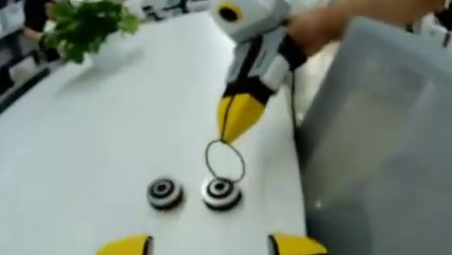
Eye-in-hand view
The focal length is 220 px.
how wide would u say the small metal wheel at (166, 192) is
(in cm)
4.2 cm

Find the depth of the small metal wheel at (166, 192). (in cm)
24.3 cm

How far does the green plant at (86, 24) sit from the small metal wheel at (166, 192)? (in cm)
67.9 cm

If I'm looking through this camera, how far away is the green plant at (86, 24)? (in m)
0.625 m

